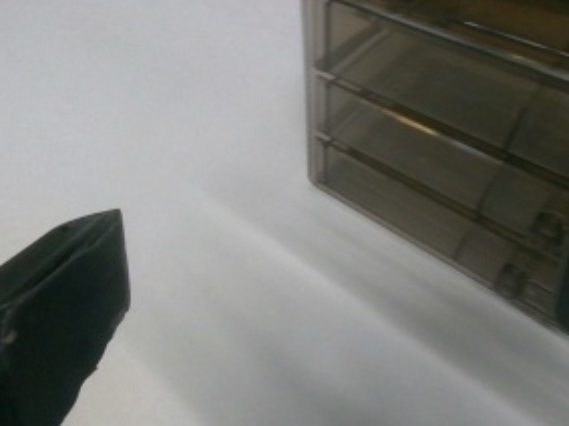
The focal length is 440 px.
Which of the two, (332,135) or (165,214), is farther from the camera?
(165,214)

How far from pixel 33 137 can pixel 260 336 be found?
0.195 meters

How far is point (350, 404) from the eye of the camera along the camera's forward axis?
6.51 inches

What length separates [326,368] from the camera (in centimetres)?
17.4

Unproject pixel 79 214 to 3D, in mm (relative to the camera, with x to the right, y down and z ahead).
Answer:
(-108, 0, 232)

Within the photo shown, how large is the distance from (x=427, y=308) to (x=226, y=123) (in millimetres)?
156

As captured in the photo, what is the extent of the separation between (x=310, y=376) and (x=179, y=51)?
0.803 feet

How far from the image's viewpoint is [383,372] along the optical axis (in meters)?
0.171

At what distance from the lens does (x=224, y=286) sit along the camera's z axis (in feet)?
0.655

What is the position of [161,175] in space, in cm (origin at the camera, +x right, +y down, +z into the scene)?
(-6.8, -2.1, 24.3)

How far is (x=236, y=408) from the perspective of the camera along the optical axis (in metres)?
0.168

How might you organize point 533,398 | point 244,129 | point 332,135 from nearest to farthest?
1. point 533,398
2. point 332,135
3. point 244,129

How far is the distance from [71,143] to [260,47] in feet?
0.462

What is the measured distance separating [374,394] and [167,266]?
108mm

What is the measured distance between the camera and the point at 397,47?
144 millimetres

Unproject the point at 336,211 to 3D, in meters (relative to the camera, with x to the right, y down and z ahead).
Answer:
(0.026, -0.001, 0.218)

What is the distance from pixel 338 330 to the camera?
0.599ft

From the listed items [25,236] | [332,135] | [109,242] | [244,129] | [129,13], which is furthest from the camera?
[129,13]

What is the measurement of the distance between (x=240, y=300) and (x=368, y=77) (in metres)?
0.108

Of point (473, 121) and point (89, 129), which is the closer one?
point (473, 121)

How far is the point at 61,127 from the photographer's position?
0.275 meters

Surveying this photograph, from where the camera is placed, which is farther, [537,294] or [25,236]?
[25,236]

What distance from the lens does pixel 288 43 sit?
12.07 inches
